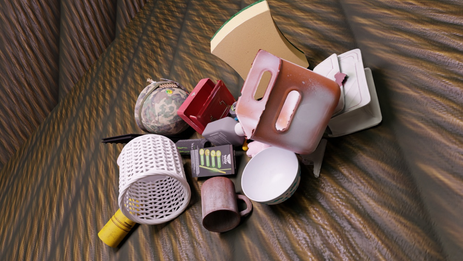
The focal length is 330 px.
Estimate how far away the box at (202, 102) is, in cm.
107.9
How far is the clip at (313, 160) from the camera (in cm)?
77.8
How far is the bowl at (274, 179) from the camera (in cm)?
76.3
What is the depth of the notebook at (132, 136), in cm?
111.0
